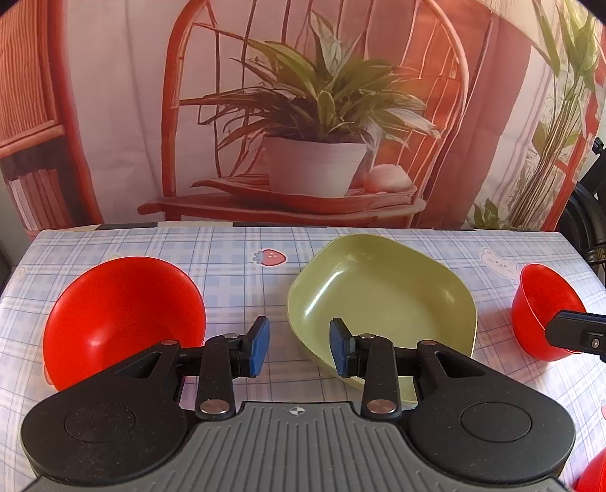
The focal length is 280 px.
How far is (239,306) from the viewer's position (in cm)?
21.0

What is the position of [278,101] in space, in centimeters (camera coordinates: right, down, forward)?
(-2.2, -16.6, 28.0)

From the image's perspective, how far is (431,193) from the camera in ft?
1.340

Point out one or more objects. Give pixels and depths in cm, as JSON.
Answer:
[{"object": "table", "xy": [235, 249], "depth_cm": 25.8}, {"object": "green square plate", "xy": [383, 298], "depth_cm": 21.1}, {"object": "red bowl", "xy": [121, 313], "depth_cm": 17.1}]

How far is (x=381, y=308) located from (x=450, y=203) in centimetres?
32.3

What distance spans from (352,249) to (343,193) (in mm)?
171

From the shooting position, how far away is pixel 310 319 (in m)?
0.196

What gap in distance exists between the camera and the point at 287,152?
0.327 metres

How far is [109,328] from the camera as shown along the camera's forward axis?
0.164m

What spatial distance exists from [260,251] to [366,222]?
0.220 meters

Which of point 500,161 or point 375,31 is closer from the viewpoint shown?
point 375,31

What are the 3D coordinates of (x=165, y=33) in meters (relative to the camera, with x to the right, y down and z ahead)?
(-0.137, -0.224, 0.196)

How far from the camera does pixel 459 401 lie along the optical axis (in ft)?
0.174

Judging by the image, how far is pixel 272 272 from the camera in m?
0.241

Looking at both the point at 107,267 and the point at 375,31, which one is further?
the point at 375,31

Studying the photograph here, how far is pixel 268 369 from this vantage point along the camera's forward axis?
0.572 feet

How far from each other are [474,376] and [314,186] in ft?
1.063

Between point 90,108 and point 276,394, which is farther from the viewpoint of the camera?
point 90,108
